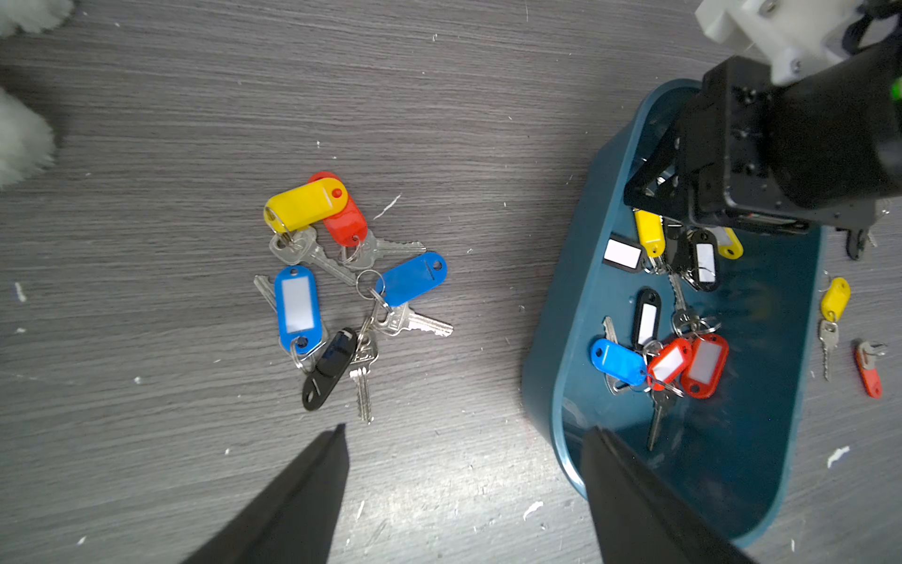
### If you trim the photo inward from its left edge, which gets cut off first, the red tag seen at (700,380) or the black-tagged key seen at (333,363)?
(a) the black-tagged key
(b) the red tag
a

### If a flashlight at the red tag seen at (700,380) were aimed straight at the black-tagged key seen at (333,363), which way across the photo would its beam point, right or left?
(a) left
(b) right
a

